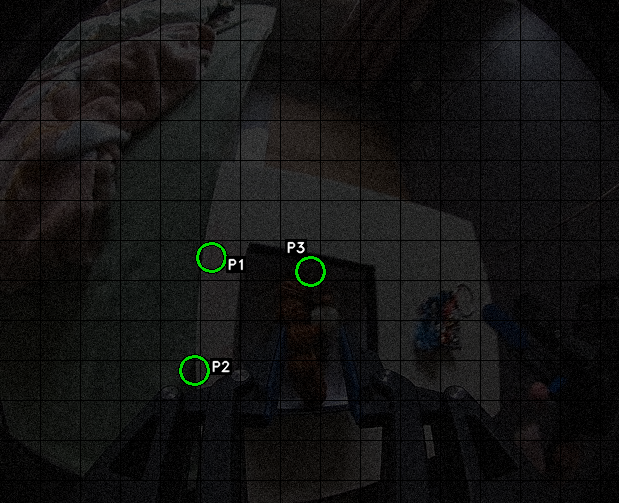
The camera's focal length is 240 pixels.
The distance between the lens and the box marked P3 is 195mm.
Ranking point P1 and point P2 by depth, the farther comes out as point P1.
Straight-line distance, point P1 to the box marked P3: 91mm.
